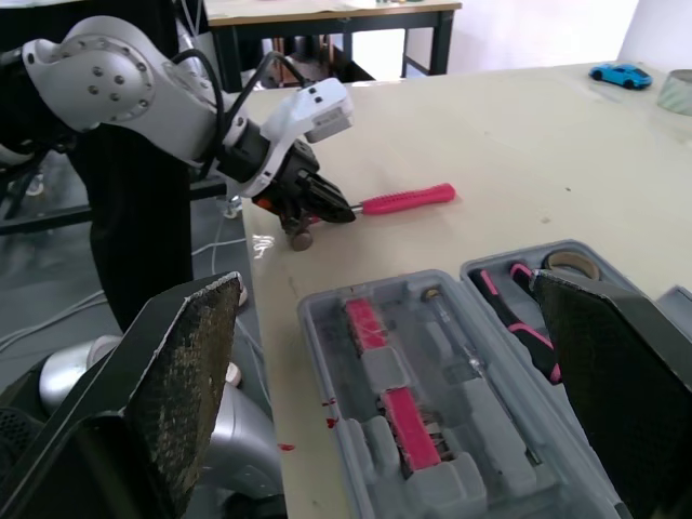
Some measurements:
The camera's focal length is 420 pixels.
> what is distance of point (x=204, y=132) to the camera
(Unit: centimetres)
Somewhere near 32.6 centimetres.
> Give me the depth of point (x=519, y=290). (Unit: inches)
Depth: 12.4 inches.
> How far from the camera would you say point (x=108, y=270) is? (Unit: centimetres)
About 85.5 centimetres from the camera.
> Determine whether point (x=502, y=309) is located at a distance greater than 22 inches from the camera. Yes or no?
No
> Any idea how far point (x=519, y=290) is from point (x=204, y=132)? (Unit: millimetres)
Roughly 271 millimetres.
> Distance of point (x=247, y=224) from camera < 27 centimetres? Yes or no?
No
